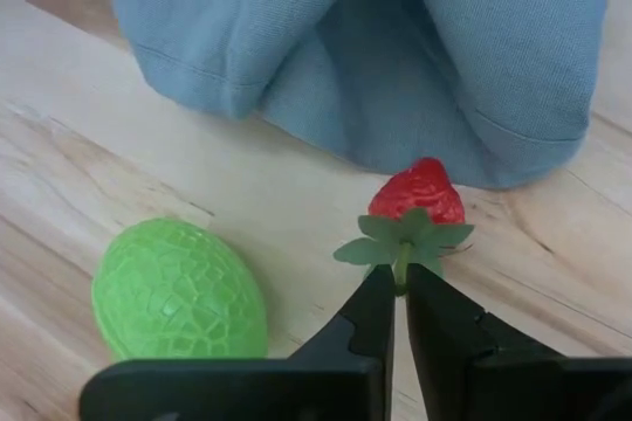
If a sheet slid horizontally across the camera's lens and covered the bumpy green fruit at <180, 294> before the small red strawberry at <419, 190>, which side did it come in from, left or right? Left.
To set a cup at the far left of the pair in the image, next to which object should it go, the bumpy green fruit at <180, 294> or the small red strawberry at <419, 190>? The bumpy green fruit.
